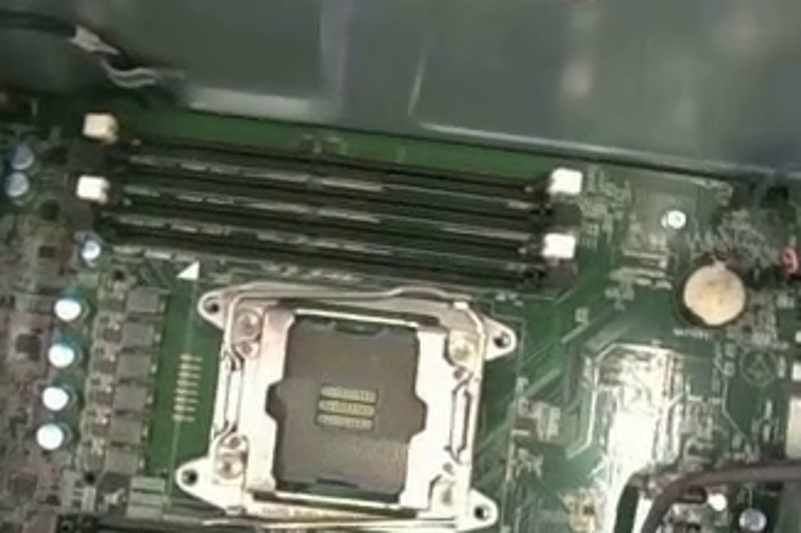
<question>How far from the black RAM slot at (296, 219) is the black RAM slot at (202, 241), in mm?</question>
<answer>roughly 31 mm</answer>
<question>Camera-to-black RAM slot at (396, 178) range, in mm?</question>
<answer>roughly 318 mm</answer>
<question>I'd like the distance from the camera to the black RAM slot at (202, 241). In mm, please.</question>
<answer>roughly 318 mm</answer>
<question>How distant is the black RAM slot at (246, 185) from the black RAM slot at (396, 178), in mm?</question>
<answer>roughly 49 mm</answer>
